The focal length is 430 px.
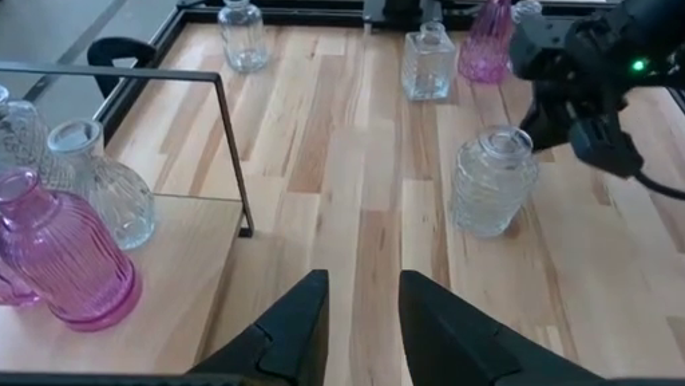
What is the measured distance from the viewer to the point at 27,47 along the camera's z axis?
2.445m

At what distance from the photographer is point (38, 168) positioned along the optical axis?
31.7 centimetres

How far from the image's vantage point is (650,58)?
1.112 feet

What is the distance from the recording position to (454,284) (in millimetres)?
397

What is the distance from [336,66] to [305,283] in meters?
0.593

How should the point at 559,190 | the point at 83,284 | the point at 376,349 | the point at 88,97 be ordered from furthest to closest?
the point at 88,97, the point at 559,190, the point at 376,349, the point at 83,284

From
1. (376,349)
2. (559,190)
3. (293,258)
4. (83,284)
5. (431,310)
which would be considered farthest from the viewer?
(559,190)

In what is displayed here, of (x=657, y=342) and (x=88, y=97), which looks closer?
(x=657, y=342)

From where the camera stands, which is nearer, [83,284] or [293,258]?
[83,284]

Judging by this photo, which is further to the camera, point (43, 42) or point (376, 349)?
point (43, 42)

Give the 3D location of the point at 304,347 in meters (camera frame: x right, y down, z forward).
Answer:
(-0.006, 0.024, 0.065)

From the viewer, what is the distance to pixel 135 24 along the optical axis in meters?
2.615

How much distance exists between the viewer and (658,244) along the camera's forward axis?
0.428 meters

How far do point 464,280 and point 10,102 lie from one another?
390mm

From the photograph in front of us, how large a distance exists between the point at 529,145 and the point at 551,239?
0.114m

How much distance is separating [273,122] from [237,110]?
5.8 cm

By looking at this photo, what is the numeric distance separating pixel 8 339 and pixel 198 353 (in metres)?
0.146

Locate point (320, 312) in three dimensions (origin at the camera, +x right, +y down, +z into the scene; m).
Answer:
(-0.004, 0.023, 0.080)

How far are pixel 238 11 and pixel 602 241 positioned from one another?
521 millimetres

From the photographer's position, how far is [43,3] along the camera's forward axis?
284.3 centimetres

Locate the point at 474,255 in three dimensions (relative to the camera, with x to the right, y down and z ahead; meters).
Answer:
(0.127, 0.060, 0.419)

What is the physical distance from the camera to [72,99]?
2091 mm

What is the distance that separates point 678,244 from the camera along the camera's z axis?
0.428m
